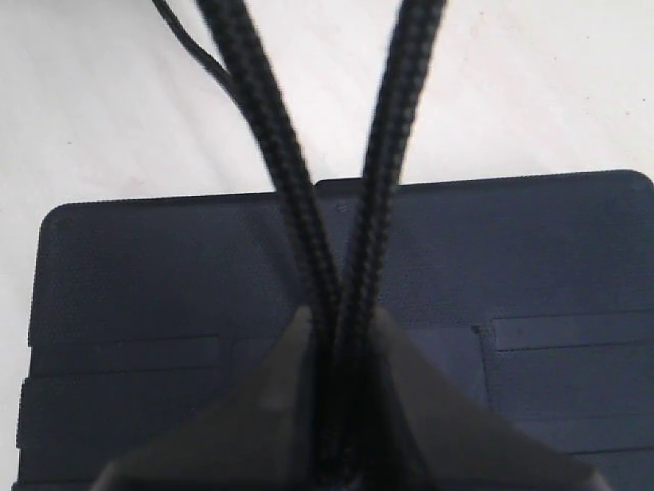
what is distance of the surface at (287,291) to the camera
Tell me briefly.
Along the camera's viewing axis, the surface at (287,291) is 0.169m out.

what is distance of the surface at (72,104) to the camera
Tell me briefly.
Along the camera's viewing axis, the surface at (72,104) is 0.293m out.

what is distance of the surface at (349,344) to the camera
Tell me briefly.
Along the camera's viewing axis, the surface at (349,344) is 0.095m out.

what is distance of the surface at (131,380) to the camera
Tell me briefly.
Along the camera's viewing axis, the surface at (131,380) is 0.160m out.

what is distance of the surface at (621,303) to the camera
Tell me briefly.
Along the camera's viewing axis, the surface at (621,303) is 0.165m out.

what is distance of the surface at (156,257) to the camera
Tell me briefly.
Along the camera's viewing axis, the surface at (156,257) is 0.172m out.

